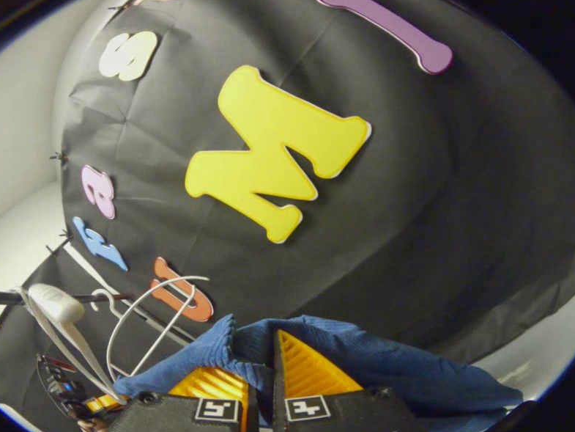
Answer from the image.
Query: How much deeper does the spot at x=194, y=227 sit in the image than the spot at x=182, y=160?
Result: by 76 mm
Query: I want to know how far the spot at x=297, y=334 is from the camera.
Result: Somewhere near 135 mm.
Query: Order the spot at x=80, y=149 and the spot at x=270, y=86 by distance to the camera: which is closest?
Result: the spot at x=270, y=86
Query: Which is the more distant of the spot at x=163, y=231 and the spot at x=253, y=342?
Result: Probably the spot at x=163, y=231.
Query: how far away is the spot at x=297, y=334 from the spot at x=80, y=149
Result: It comes to 954 mm.
